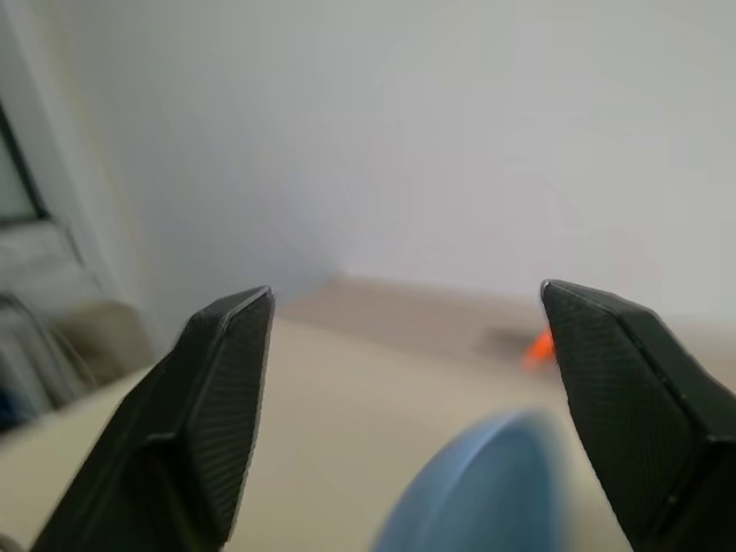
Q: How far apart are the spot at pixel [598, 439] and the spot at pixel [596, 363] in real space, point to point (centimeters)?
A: 1.3 centimetres
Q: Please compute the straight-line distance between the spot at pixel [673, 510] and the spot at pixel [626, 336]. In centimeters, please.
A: 2.4 centimetres
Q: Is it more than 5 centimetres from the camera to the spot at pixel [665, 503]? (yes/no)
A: yes
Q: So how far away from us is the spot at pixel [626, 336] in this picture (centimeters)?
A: 7.0 centimetres
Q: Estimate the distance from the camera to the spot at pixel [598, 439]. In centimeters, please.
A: 7.6 centimetres
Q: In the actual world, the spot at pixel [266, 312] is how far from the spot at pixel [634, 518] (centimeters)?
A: 7.2 centimetres
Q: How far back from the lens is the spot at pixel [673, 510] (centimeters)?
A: 6.1 centimetres
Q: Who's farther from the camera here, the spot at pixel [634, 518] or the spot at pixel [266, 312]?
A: the spot at pixel [266, 312]
